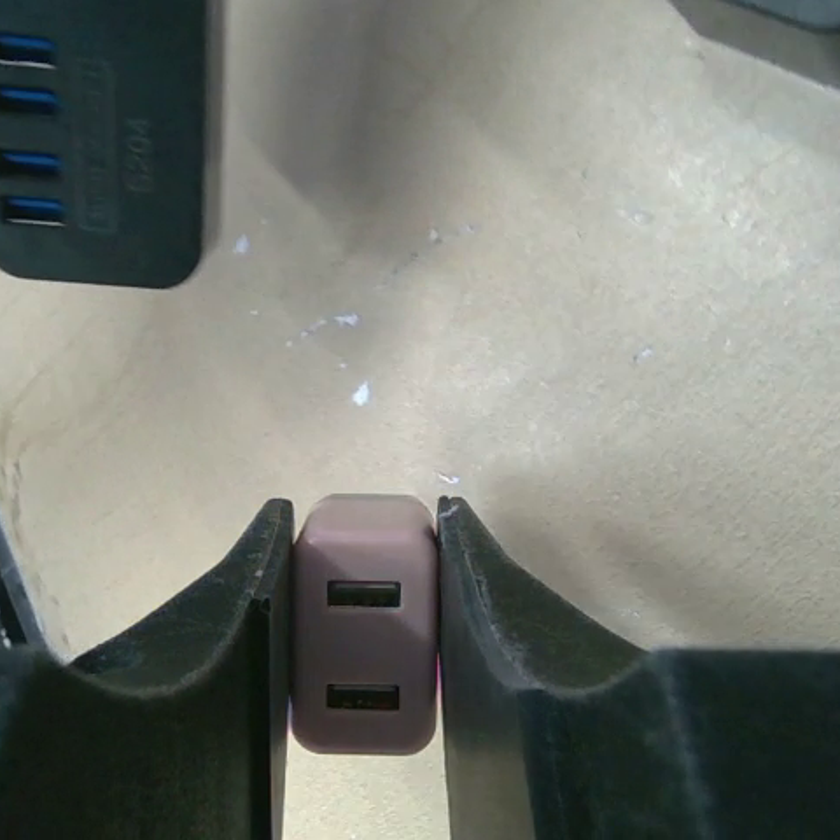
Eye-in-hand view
Q1. At what distance from the camera does the black power strip at [91, 70] appear? Give it in cm. Leave out the unit.
A1. 15.2

Q2. If the gripper were to line up with the black power strip at [91, 70], would it shift left or right?
A2. left

